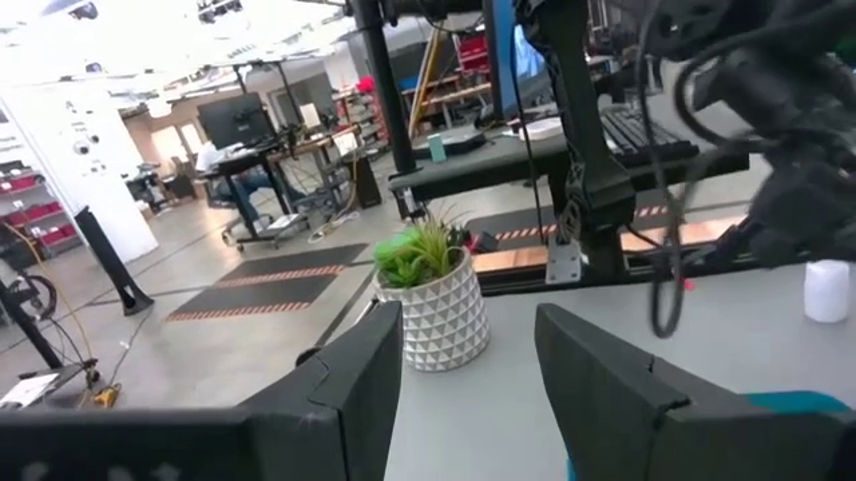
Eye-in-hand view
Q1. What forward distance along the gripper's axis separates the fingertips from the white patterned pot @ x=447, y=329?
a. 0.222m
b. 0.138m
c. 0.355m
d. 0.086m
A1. c

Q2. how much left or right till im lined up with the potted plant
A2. 0.019m left

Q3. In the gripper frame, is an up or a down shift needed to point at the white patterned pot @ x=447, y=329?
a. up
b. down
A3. b

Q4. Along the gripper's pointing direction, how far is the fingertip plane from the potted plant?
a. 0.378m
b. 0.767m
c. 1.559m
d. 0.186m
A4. a

